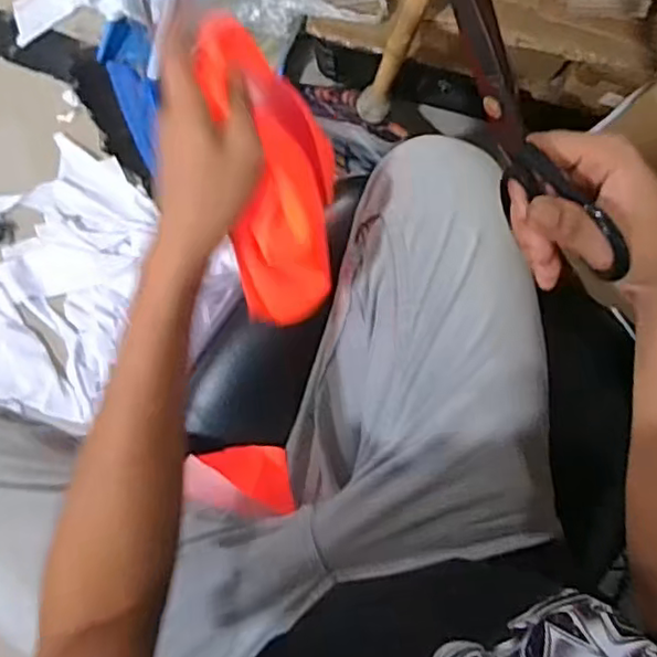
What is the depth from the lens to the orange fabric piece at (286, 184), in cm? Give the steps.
Opposite edges: (224, 12), (292, 324)
True size parallel to the image plane ≈ 21.5 cm
Size in pixels = √((292 − 224)² + (324 − 12)²) = 319 px
Focal length ≈ 690 px
Distance from the camera = focal length × true size ÷ size in pixels = 690 × 21.5 ÷ 319 = 46.5 cm
